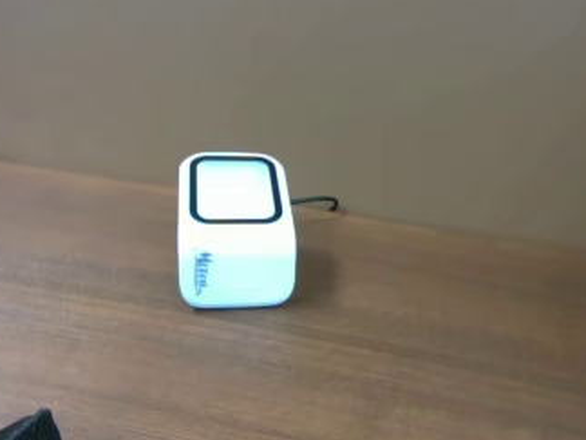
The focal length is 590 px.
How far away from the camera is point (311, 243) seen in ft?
1.873

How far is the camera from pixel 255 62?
0.602 m

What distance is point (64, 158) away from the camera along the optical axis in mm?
710

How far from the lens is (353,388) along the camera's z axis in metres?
0.384

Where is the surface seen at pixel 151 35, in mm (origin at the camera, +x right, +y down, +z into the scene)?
(-144, -190, 620)

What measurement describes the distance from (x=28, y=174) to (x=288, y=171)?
0.300 metres

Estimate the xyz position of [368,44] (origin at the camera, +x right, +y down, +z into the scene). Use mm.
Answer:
(74, -169, 565)

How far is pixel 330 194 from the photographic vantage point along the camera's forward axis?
0.641 m

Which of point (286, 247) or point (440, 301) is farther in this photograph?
point (440, 301)

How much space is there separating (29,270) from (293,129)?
0.283 meters

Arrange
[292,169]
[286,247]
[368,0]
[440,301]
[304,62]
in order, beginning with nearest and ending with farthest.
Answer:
[286,247]
[440,301]
[368,0]
[304,62]
[292,169]

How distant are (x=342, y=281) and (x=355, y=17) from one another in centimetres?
25.2

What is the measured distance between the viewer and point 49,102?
68.4 centimetres

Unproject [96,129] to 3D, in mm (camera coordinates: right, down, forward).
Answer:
(-218, -102, 683)

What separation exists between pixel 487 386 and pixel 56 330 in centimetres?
30.4

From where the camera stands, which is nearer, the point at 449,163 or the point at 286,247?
the point at 286,247

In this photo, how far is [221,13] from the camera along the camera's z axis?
23.27 inches

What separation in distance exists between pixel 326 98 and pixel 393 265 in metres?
0.185

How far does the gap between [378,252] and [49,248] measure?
298 millimetres

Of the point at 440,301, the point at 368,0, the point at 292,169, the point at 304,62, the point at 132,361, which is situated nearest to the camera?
the point at 132,361

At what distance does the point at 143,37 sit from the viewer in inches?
24.51

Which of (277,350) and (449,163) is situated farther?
(449,163)

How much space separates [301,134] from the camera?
62.1 cm
